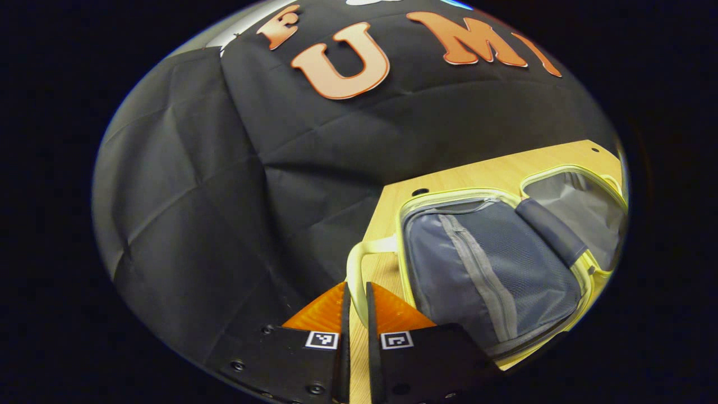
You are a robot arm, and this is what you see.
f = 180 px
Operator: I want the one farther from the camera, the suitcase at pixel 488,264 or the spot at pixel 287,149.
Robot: spot at pixel 287,149
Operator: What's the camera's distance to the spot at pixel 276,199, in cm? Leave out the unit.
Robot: 74.2
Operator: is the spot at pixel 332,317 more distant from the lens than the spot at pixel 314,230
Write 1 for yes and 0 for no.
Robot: 0
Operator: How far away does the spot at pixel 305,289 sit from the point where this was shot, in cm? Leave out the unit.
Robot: 83.0
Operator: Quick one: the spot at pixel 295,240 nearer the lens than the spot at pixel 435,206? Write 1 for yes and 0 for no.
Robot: 0
